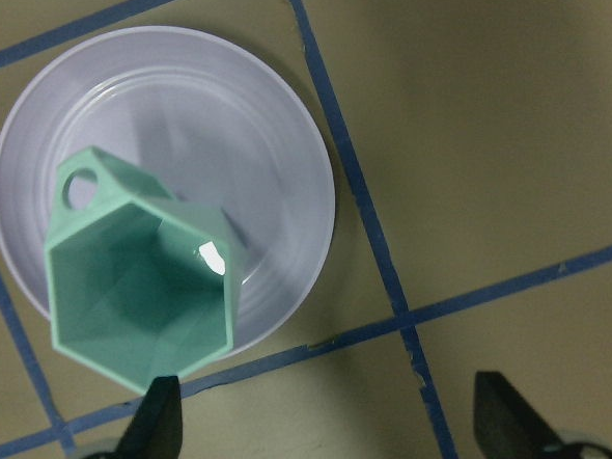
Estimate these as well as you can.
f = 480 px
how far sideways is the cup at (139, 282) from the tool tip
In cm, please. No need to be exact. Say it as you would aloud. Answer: ten centimetres left
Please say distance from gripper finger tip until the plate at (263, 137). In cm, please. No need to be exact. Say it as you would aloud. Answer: seventeen centimetres
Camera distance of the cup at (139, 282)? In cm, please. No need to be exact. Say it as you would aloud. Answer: twenty-eight centimetres
